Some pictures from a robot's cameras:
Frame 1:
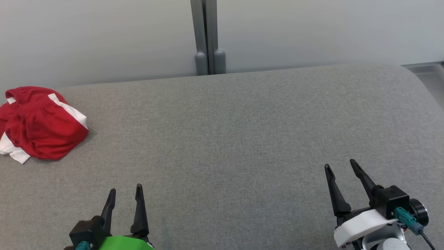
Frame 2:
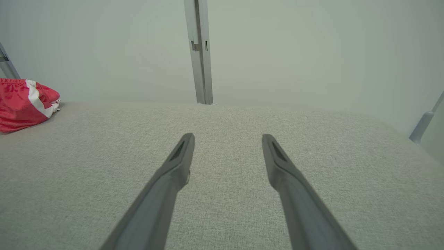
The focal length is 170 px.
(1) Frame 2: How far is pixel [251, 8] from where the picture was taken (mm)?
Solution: 597
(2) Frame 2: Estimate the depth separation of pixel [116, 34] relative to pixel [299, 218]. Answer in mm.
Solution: 635
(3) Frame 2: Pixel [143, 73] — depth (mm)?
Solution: 769
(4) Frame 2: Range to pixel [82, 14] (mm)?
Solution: 669
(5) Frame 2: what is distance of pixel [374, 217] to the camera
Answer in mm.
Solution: 195
